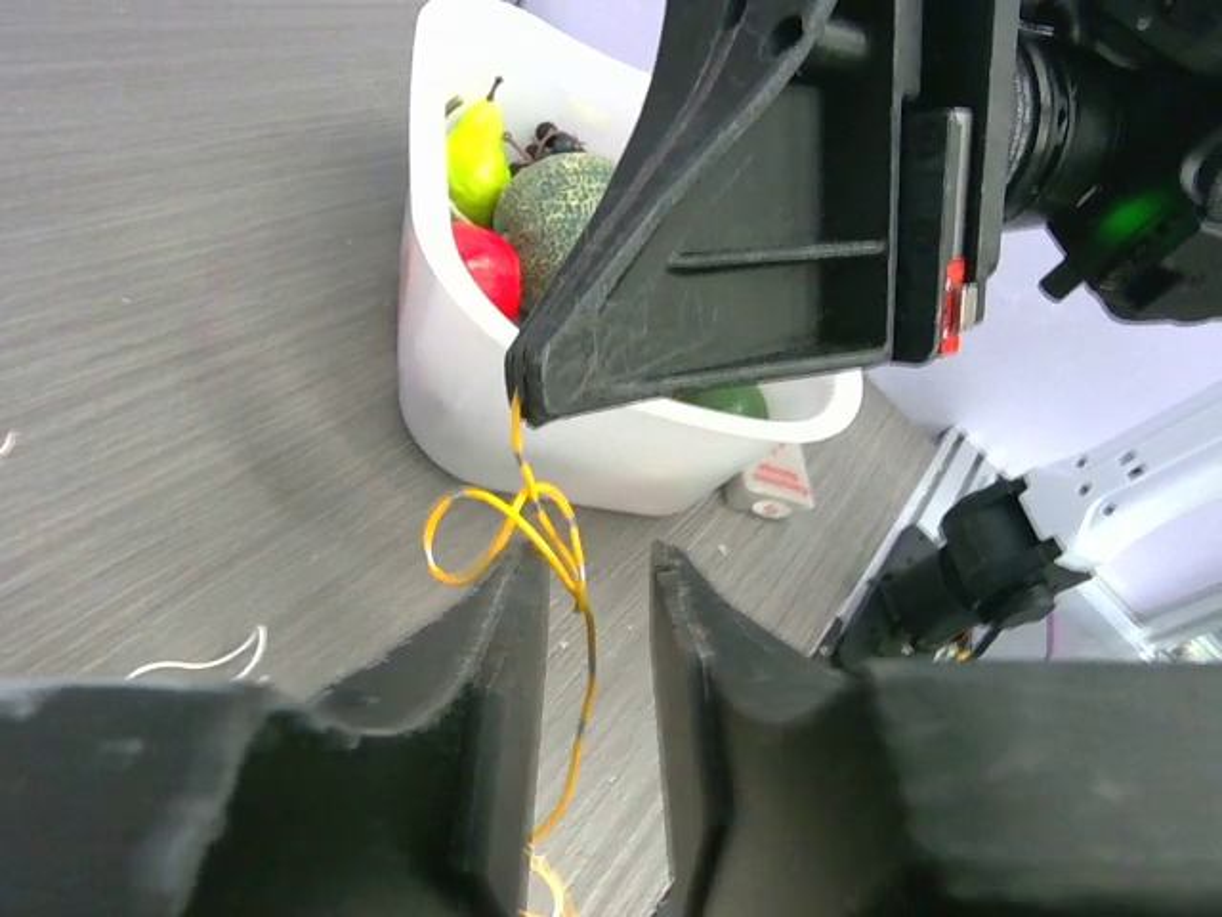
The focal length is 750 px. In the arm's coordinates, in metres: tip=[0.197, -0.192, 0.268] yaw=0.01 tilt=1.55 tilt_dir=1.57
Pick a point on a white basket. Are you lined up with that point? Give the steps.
White basket: at (652, 457)
Where the gripper would land if lowered vertically: (331, 828)
Error right in the image ≈ 0.117 m
Error up in the image ≈ 0.185 m
Image right, in the arm's axes = (cos(yaw), sin(yaw)) = (cos(0.01), sin(0.01)) = (1.000, 0.010)
Image up, in the arm's axes = (-sin(yaw), cos(yaw)) = (-0.010, 1.000)
Move = error right * image right + error up * image up = 0.117 * (1.000, 0.010) + 0.185 * (-0.010, 1.000) = (0.115, 0.186) m
New position = tip + move = (0.197, -0.192) + (0.115, 0.186) = (0.312, -0.006) m
Length of the move = sqrt(0.115^2 + 0.186^2) = 0.219 m
Lined up (within 0.02 m)? 0.219 >= 0.02, so no
